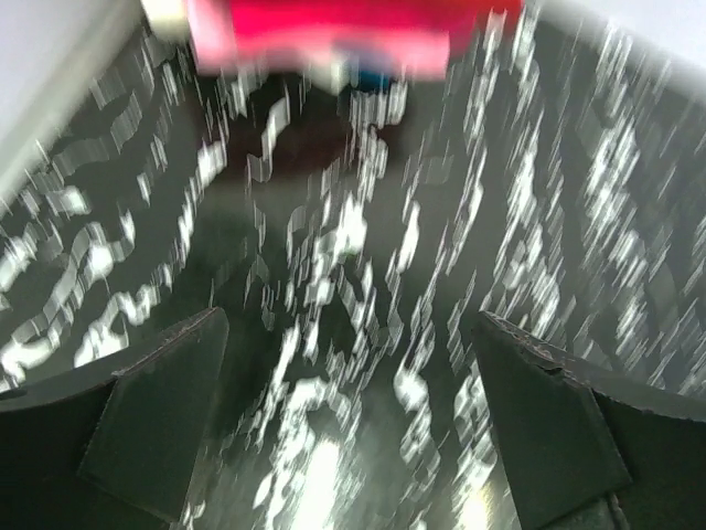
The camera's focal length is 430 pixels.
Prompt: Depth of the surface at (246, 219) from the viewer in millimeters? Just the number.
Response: 333

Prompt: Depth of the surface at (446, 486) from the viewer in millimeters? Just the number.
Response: 314

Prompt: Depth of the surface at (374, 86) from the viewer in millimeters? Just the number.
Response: 413

